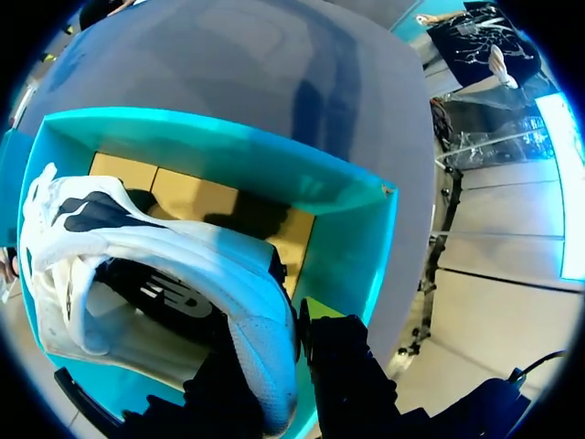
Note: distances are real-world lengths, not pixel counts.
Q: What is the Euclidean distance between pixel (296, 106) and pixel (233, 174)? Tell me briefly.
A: Pixel (296, 106) and pixel (233, 174) are 162 millimeters apart.
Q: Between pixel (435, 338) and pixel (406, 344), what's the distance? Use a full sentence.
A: The vector from pixel (435, 338) to pixel (406, 344) has a length of 285 millimeters.
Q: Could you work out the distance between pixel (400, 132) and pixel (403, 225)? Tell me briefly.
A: Going straight from pixel (400, 132) to pixel (403, 225) covers 174 millimeters.
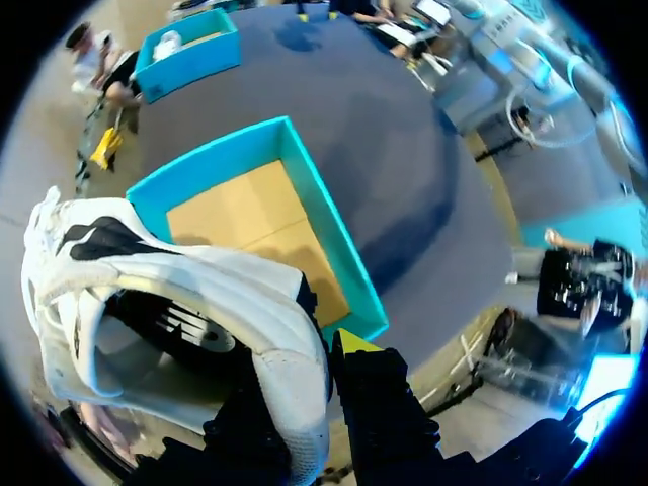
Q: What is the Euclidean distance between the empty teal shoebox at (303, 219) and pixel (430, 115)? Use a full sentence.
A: The empty teal shoebox at (303, 219) and pixel (430, 115) are 583 millimeters apart.
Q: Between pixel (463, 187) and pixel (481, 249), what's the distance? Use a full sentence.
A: The vector from pixel (463, 187) to pixel (481, 249) has a length of 201 millimeters.
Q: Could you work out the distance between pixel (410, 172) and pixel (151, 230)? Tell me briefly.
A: Going straight from pixel (410, 172) to pixel (151, 230) covers 594 millimeters.
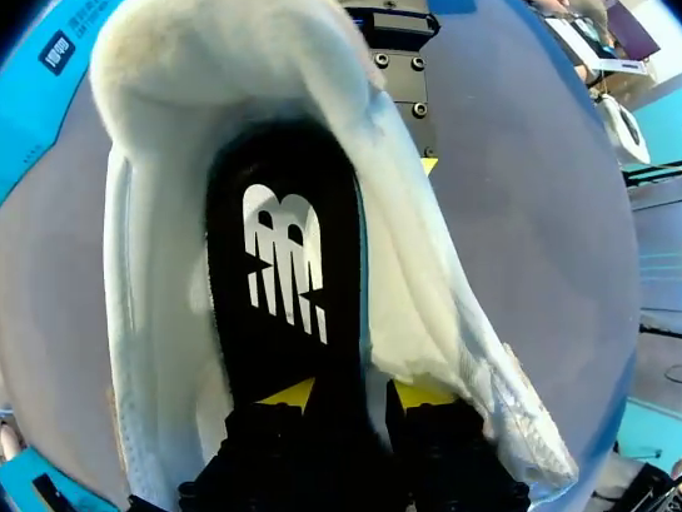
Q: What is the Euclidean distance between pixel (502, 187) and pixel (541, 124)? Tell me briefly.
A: Pixel (502, 187) and pixel (541, 124) are 95 millimeters apart.
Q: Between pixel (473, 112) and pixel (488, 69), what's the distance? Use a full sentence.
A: The vector from pixel (473, 112) to pixel (488, 69) has a length of 68 millimeters.
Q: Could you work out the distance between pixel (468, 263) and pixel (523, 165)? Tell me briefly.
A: Going straight from pixel (468, 263) to pixel (523, 165) covers 93 millimeters.
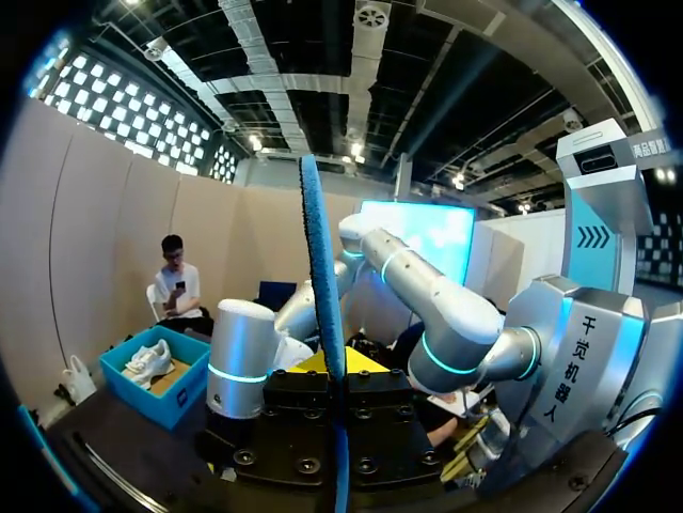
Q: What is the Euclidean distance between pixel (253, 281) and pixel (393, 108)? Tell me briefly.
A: Pixel (253, 281) and pixel (393, 108) are 4546 millimeters apart.
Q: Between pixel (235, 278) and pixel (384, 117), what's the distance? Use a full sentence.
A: The vector from pixel (235, 278) to pixel (384, 117) has a length of 4755 millimeters.
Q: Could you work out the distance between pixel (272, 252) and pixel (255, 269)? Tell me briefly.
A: Going straight from pixel (272, 252) to pixel (255, 269) covers 304 millimeters.
